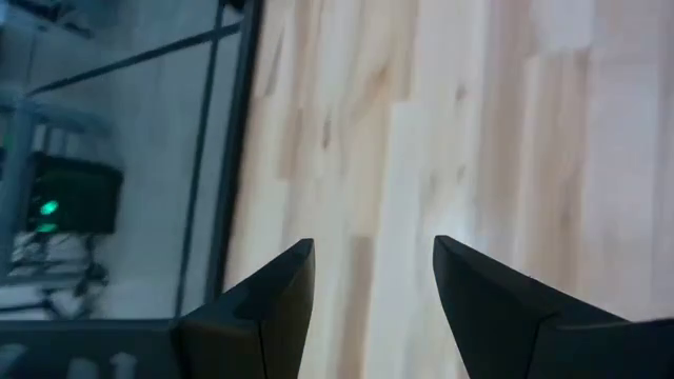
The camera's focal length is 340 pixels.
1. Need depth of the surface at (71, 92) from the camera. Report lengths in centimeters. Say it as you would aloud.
three hundred sixteen centimetres
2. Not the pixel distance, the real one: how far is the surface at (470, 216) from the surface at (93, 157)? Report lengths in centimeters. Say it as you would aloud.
three hundred twenty-five centimetres
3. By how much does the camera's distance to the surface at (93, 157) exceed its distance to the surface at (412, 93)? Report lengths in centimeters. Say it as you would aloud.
two hundred thirty-nine centimetres
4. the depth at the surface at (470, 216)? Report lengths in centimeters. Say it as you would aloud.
thirty-one centimetres
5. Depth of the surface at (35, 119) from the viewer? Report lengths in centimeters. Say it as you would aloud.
two hundred thirty-six centimetres
